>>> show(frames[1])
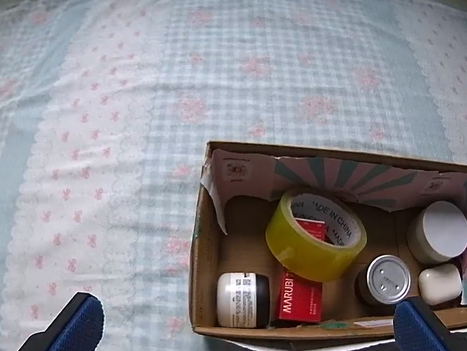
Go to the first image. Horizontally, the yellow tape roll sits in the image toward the right.
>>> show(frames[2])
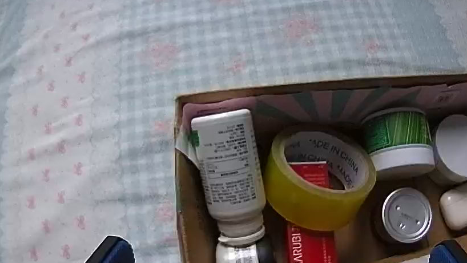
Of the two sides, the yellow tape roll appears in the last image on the right.
